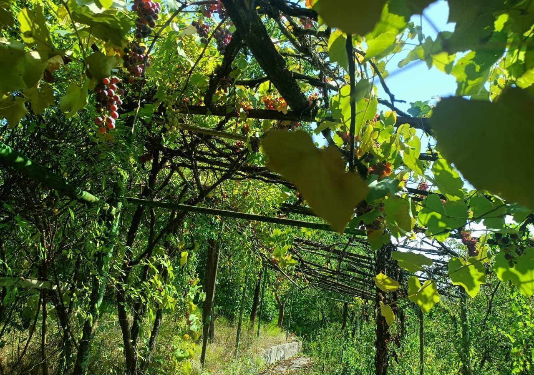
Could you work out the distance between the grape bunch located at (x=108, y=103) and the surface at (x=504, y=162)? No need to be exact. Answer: about 90 centimeters
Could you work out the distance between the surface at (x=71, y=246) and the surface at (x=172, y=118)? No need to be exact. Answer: about 52 centimeters
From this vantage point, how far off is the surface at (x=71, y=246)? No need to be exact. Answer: about 123 centimeters
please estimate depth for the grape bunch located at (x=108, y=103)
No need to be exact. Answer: about 100 centimeters
